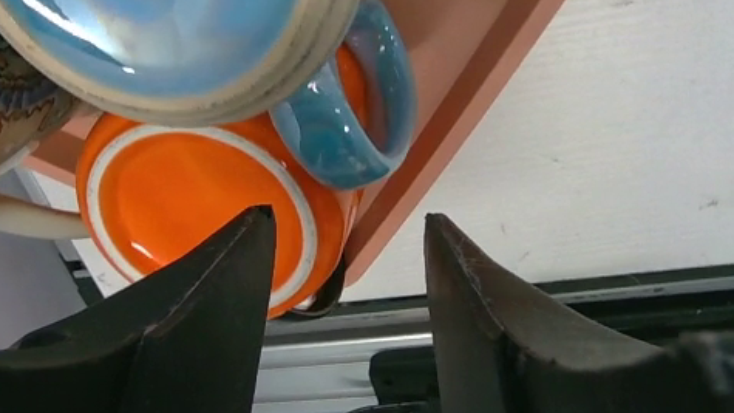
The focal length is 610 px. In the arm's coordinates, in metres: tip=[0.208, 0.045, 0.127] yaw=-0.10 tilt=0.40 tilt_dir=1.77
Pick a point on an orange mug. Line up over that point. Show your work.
Orange mug: pixel (158, 186)
Going straight down, the gripper lands at: (353, 196)
Gap right in the picture ≈ -0.057 m
Gap up in the picture ≈ -0.005 m
Picture right, in the arm's axes = (cos(yaw), sin(yaw)) = (cos(-0.10), sin(-0.10)) = (0.995, -0.100)
Picture up, in the arm's axes = (-sin(yaw), cos(yaw)) = (0.100, 0.995)
Move = gap right · picture right + gap up · picture up = -0.057 · (0.995, -0.100) + (-0.005) · (0.100, 0.995) = (-0.057, 0.001) m
Target = tip + move = (0.208, 0.045) + (-0.057, 0.001) = (0.151, 0.046) m
Length of the move = √((-0.057)² + 0.001²) = 0.057 m
Lined up already (within 0.02 m)? 0.057 ≥ 0.02, so no
